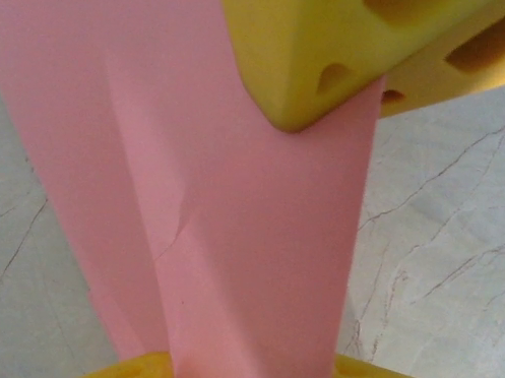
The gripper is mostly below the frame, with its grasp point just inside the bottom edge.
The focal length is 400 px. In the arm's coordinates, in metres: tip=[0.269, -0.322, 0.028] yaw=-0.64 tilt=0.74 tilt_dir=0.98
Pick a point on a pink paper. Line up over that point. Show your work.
Pink paper: pixel (248, 308)
Where the gripper would land: (238, 373)
Error right in the picture ≈ 0.003 m
Error up in the picture ≈ 0.014 m
Picture right, in the arm's axes = (cos(yaw), sin(yaw)) = (cos(-0.64), sin(-0.64)) = (0.802, -0.597)
Picture up, in the arm's axes = (-sin(yaw), cos(yaw)) = (0.597, 0.802)
Move = error right · picture right + error up · picture up = 0.003 · (0.802, -0.597) + 0.014 · (0.597, 0.802) = (0.011, 0.009) m
Goal = tip + move = (0.269, -0.322) + (0.011, 0.009) = (0.280, -0.313) m
Distance to move = √(0.011² + 0.009²) = 0.014 m
Lined up to begin with (within 0.02 m)? 0.014 < 0.02, so yes
